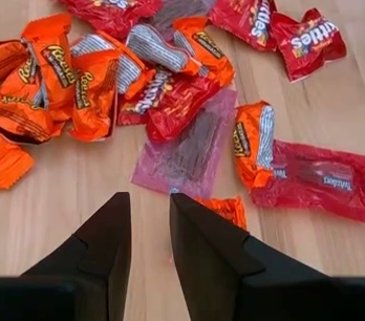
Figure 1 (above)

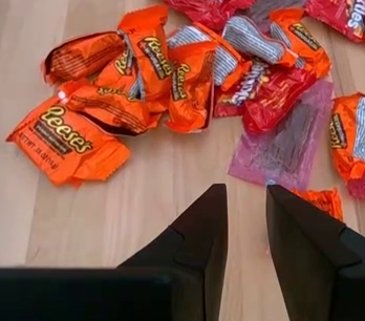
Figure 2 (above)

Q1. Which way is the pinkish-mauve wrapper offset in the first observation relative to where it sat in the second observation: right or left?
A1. left

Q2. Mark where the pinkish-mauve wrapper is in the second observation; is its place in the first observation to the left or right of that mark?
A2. left

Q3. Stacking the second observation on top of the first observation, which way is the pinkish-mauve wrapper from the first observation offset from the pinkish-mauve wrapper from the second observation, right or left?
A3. left

